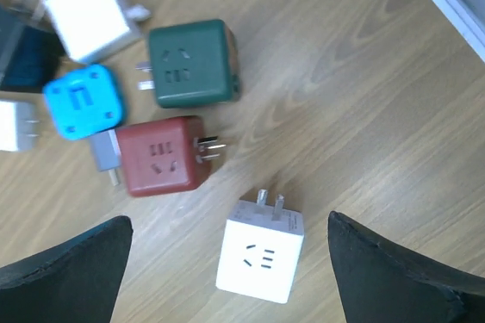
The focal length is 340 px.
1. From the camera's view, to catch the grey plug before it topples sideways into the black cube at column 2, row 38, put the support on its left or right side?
Left.
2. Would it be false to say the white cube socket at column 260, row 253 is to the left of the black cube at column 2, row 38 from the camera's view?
Yes.
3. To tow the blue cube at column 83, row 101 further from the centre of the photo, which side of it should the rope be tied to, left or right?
Left.
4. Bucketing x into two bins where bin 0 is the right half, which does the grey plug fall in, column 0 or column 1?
Column 1.
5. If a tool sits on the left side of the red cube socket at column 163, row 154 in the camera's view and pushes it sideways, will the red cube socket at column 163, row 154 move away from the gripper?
No.
